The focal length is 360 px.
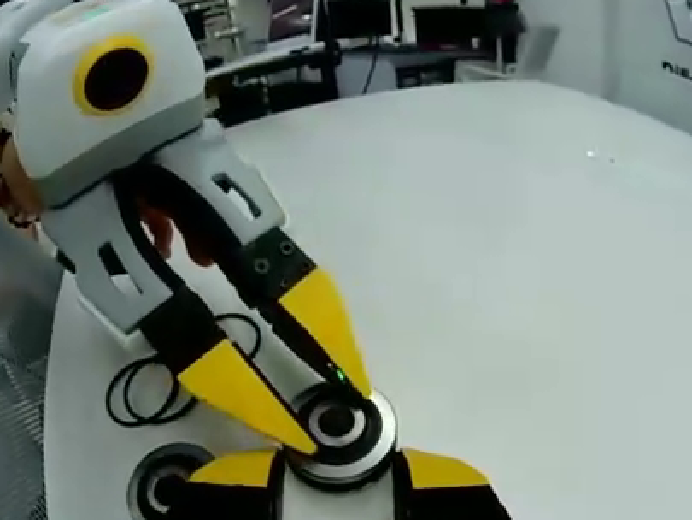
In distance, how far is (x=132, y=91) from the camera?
0.309 ft

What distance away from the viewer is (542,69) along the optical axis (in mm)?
1660

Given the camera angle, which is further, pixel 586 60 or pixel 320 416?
pixel 586 60

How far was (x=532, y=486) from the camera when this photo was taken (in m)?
0.103

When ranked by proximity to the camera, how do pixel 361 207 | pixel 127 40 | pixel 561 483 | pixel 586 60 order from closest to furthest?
1. pixel 127 40
2. pixel 561 483
3. pixel 361 207
4. pixel 586 60

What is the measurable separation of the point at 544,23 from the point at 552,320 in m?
2.357

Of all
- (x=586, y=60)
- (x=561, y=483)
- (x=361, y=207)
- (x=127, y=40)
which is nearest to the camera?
(x=127, y=40)

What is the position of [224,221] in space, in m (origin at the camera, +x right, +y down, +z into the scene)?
(-0.044, -0.014, 0.127)

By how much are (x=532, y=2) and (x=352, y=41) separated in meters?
1.361

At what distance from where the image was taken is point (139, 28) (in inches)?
3.21

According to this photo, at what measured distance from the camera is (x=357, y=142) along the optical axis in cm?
41.8

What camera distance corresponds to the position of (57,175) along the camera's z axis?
88mm

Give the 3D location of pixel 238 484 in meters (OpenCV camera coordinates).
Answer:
(-0.028, 0.059, 0.078)

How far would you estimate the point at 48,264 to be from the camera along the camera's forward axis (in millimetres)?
260

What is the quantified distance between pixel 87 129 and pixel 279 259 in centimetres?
8.1

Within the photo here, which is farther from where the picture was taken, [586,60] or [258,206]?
[586,60]

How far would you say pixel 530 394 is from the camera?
13.7cm

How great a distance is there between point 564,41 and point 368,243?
2211 mm

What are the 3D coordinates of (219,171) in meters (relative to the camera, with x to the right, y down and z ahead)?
(-0.050, -0.035, 0.134)

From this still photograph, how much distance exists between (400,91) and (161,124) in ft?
2.230

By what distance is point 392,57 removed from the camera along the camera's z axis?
184.6 cm

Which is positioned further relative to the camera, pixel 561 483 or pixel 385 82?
pixel 385 82

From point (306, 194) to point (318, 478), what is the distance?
245 millimetres
